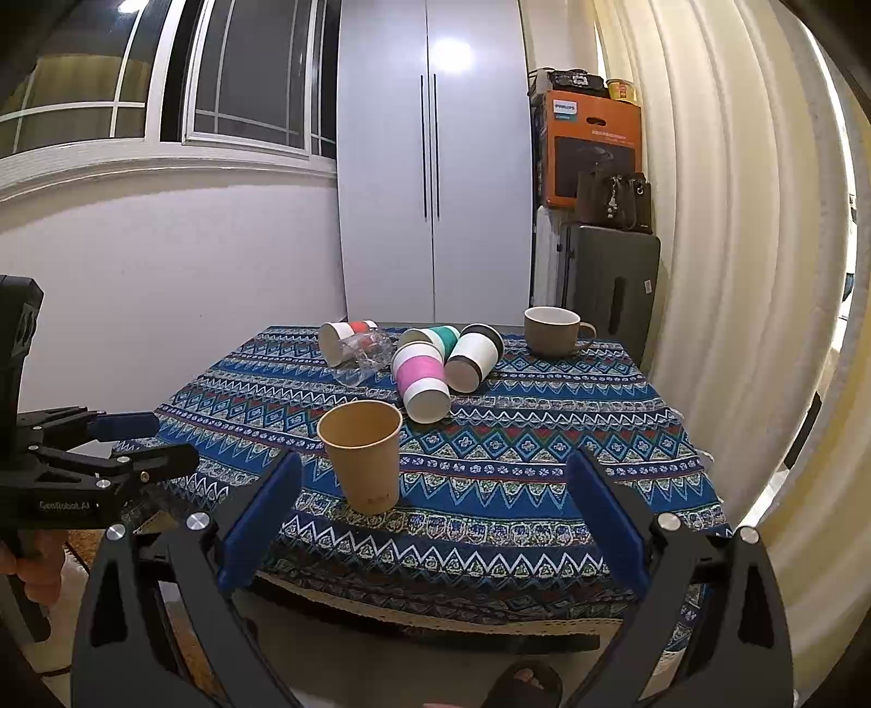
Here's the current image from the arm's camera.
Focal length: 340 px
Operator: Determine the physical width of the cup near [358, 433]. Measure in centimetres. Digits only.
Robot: 5.6
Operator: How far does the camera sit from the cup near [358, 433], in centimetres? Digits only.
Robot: 29.3
